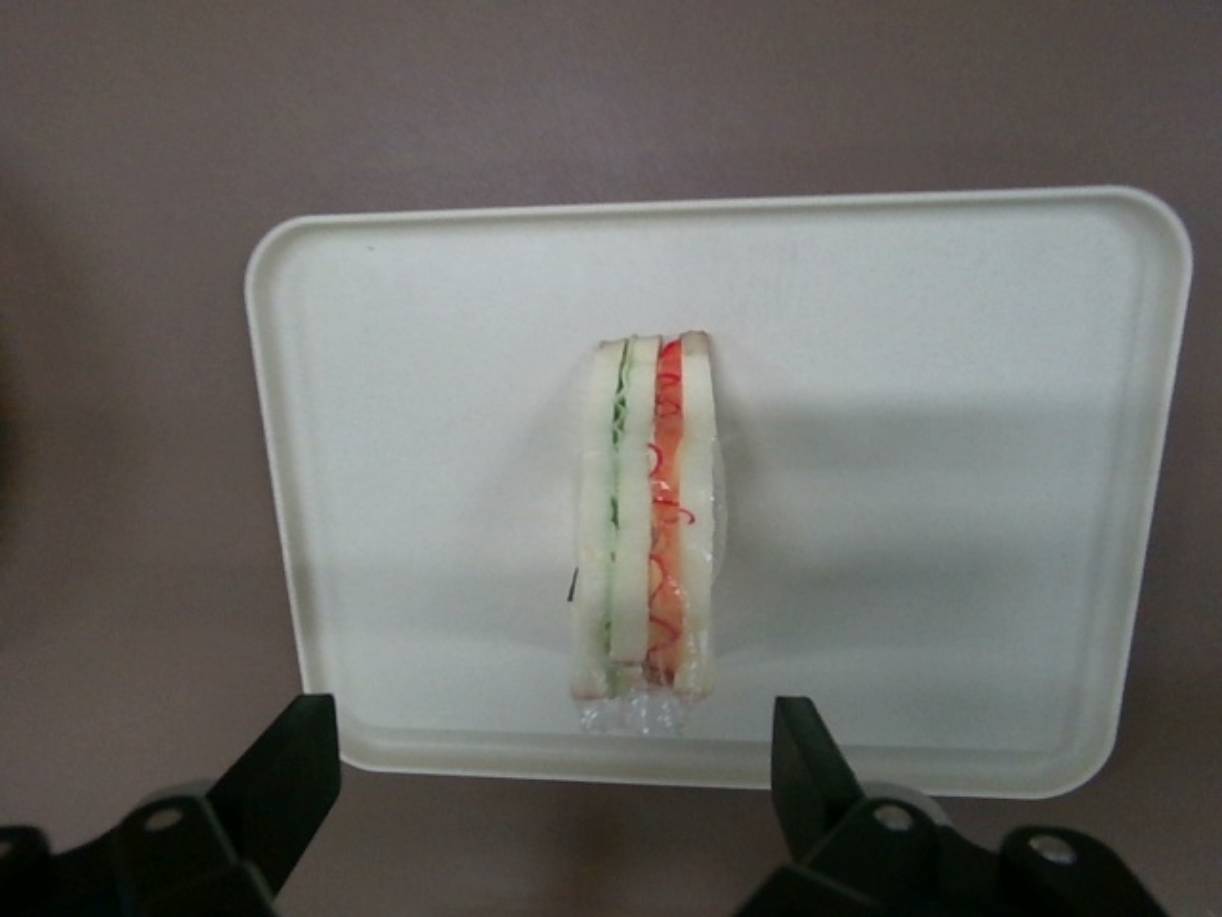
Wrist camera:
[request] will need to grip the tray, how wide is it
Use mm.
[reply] About 272 mm.
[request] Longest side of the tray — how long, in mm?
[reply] It measures roughly 384 mm.
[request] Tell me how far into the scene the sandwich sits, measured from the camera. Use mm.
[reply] The camera is 260 mm from the sandwich.
